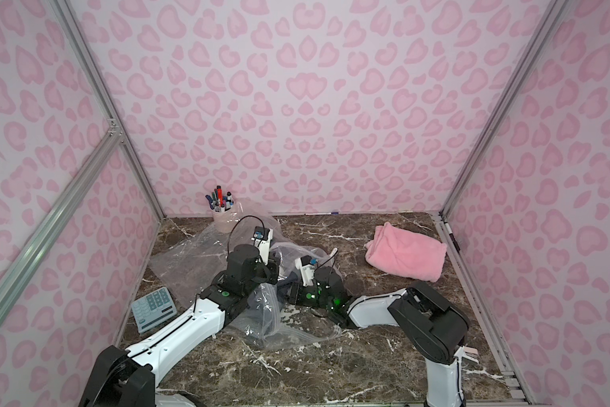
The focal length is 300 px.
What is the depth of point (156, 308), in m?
0.948
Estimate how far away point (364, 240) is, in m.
1.149
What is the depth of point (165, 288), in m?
1.009
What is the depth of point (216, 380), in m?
0.831
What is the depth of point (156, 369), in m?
0.441
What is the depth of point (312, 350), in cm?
88.0
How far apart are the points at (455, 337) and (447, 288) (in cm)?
55.3
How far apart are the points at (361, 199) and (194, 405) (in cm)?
93.7
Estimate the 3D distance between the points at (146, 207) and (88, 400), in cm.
87.2
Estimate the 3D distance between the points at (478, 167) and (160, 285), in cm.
119.4
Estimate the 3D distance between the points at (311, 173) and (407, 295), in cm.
66.4
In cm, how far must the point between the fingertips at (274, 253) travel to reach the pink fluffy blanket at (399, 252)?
48.7
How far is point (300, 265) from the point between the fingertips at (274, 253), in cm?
9.2
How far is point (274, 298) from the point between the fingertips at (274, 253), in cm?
12.9
